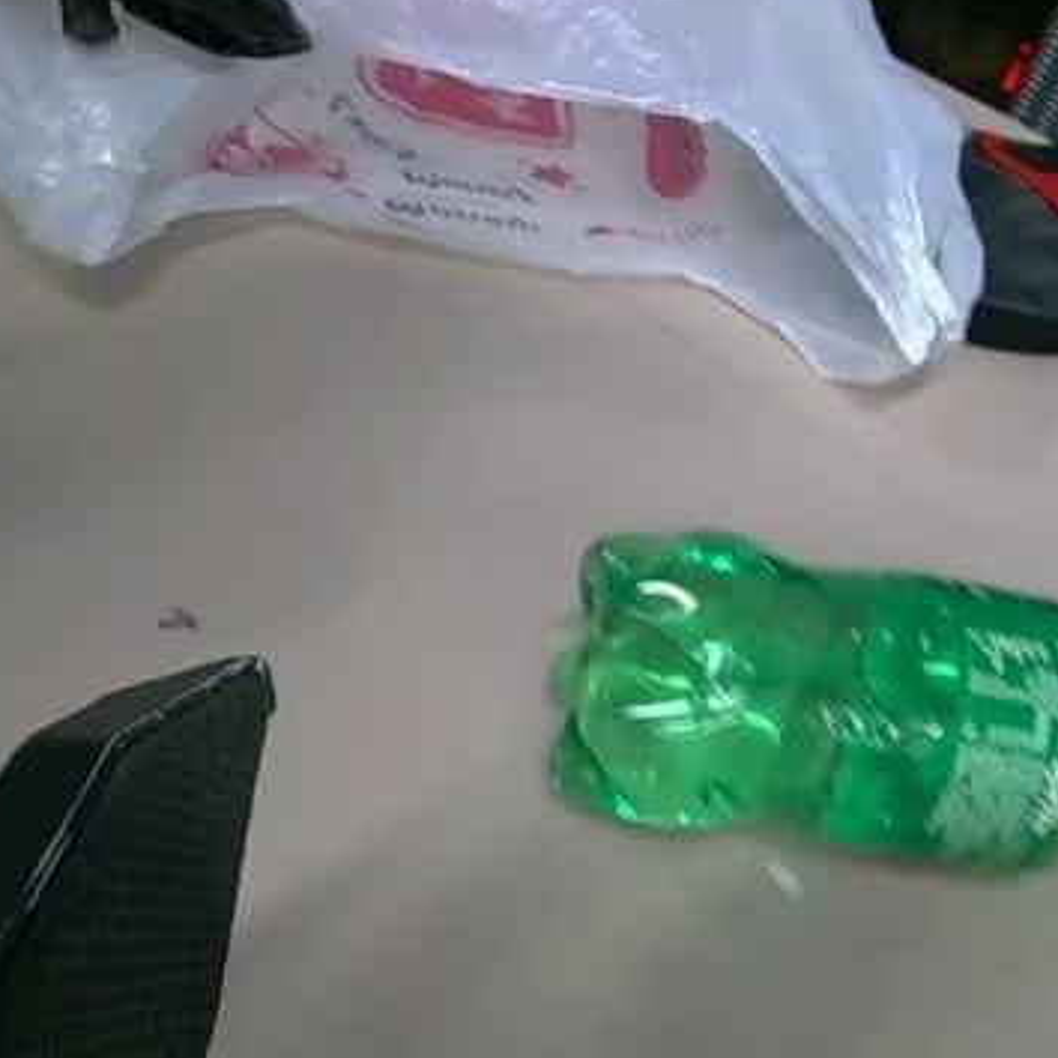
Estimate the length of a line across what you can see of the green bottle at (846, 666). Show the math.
Actual span ≈ 5.6 cm
Opposite edges: (824, 844), (859, 571)
Span in pixels = √((859 - 824)² + (844 - 571)²) = 275 px
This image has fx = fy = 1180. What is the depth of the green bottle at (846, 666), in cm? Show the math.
Depth = focal length · actual span / span in pixels = 1180 · 5.6 / 275 = 24.0 cm
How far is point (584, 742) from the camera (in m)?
0.234
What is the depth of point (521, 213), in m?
0.419
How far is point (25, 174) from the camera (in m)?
0.302
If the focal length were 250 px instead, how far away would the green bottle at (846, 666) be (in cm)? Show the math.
Depth = focal length · actual span / span in pixels = 250 · 5.6 / 275 = 5.1 cm
